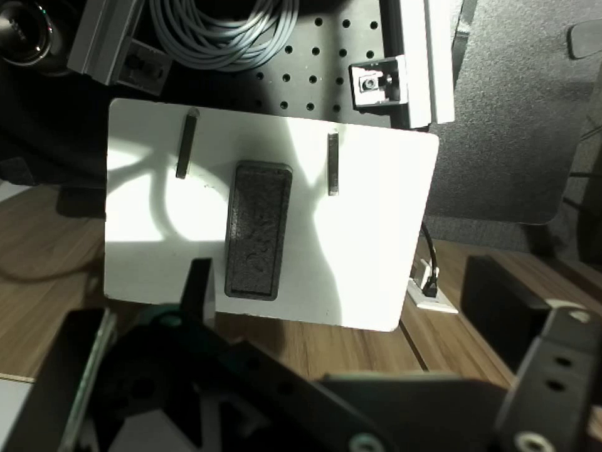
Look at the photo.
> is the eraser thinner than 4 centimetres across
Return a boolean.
False
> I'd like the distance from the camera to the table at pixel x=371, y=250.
44 centimetres or so.
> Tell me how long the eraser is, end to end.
It's 13 centimetres long.
